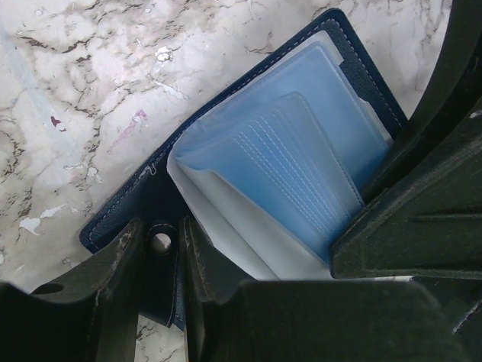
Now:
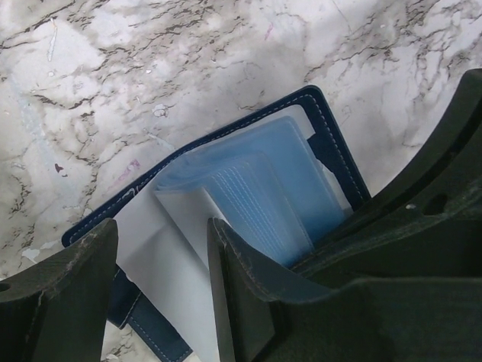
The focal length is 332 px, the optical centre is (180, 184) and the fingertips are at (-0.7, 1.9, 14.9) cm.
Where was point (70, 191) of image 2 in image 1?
[70, 148]
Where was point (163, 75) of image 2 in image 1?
[164, 14]
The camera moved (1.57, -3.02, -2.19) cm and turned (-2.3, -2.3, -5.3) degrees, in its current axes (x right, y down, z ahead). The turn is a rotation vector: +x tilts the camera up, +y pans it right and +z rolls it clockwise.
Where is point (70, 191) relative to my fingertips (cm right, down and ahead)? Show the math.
Match in image 1: (70, 148)
Lens distortion: small
Corrected for the turn = (70, 148) rotated by (2.3, 2.3, 5.3) degrees = (88, 126)
Parallax in y = 126 - 191 = -65 px
Pixels from centre = 126 - 184 = -58 px
Depth = (focal length * move down - pixels from centre * move ahead) / parallax = (332 * (-3.02) - (-58) * (-2.19)) / (-65) = (-1002.64 - 127.02) / (-65) = -1129.66 / (-65) = 17.4 cm
Right of the camera = (x - centre x) * depth / focal length = (70 - 180) * 17.4 / 332 = -5.8 cm
Down from the camera = (y - centre y) * depth / focal length = (191 - 184) * 17.4 / 332 = 0.4 cm
Offset = (right, down, depth) - fingertips = (-5.8, 0.4, 17.4) - (-0.7, 1.9, 14.9) = (-5.1, -1.5, 2.5) cm
Between the fingers? no
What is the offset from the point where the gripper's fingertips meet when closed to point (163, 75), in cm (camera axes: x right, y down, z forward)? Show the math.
Match in image 1: (164, 14)
Lens distortion: small
Corrected for the turn = (164, 14) rotated by (2.3, 2.3, 5.3) degrees = (194, -3)
Parallax in y = -3 - 75 = -78 px
Pixels from centre = -3 - 184 = -187 px
Depth = (focal length * move down - pixels from centre * move ahead) / parallax = (332 * (-3.02) - (-187) * (-2.19)) / (-78) = (-1002.64 - 409.53) / (-78) = -1412.17 / (-78) = 18.1 cm
Right of the camera = (x - centre x) * depth / focal length = (163 - 180) * 18.1 / 332 = -0.9 cm
Down from the camera = (y - centre y) * depth / focal length = (75 - 184) * 18.1 / 332 = -5.9 cm
Offset = (right, down, depth) - fingertips = (-0.9, -5.9, 18.1) - (-0.7, 1.9, 14.9) = (-0.2, -7.8, 3.2) cm
Between the fingers? no
